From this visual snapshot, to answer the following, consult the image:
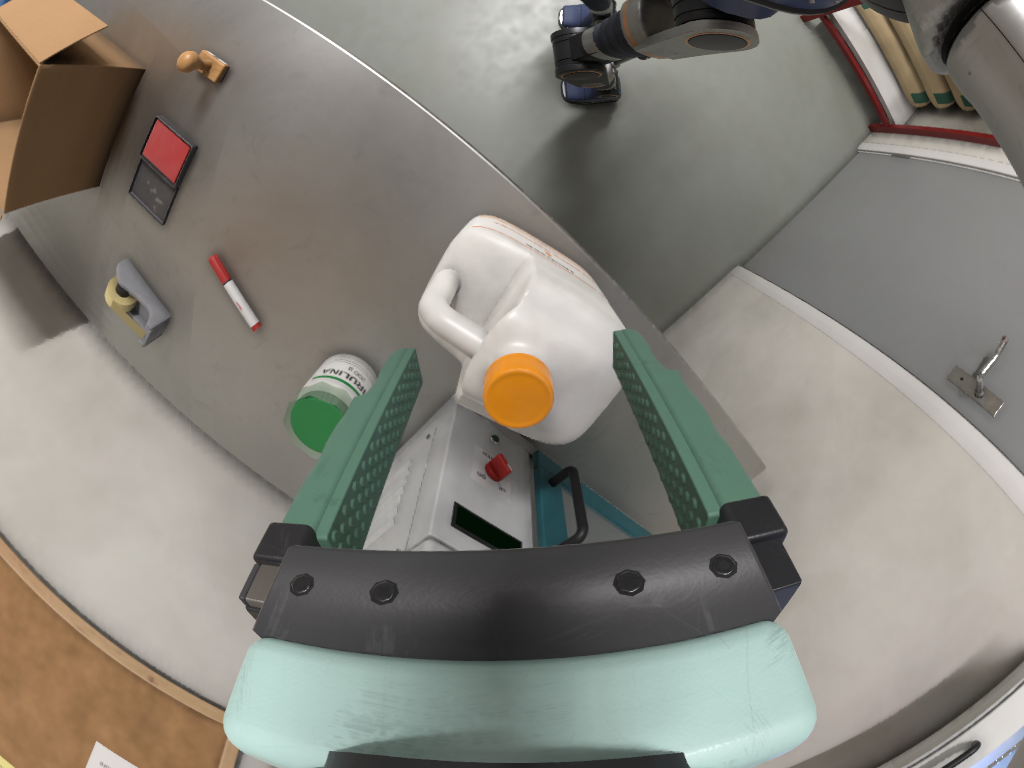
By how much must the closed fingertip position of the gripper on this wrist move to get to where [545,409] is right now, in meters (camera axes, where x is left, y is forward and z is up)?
(-0.021, 0.100, -0.028)

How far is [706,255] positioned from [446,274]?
4.180 feet

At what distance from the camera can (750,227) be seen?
4.096 ft

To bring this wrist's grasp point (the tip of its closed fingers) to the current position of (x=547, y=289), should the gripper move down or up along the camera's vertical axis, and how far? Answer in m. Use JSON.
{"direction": "up", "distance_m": 0.057}

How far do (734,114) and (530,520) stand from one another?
1437mm

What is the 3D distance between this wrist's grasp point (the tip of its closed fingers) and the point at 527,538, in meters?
0.349

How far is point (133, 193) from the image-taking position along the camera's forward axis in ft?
1.352

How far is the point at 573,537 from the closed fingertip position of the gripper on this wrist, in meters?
0.341

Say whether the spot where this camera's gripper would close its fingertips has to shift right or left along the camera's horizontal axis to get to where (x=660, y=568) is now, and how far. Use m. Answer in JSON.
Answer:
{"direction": "right", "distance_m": 0.021}

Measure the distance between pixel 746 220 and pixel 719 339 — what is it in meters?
0.496

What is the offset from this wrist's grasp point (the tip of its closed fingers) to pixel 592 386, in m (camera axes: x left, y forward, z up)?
(-0.061, 0.146, -0.013)

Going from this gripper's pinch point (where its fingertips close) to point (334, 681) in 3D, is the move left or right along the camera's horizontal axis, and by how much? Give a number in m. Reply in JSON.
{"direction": "left", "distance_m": 0.025}

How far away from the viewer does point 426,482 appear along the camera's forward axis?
44.8cm

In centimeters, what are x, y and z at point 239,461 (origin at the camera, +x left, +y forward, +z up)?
(55.2, 69.4, -15.7)

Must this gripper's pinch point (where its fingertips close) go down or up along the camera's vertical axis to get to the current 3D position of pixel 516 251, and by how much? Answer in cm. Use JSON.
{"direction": "up", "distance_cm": 10.7}

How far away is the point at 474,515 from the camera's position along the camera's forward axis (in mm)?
416

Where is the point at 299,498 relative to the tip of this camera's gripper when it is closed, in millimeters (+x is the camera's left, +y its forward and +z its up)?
(54, -79, -39)

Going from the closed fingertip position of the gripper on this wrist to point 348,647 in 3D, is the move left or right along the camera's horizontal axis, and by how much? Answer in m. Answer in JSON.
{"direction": "left", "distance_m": 0.024}

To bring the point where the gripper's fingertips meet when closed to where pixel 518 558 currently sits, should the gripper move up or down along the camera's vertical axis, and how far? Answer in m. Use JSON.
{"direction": "down", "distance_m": 0.038}

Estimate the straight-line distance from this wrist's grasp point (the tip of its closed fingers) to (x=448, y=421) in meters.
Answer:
0.377
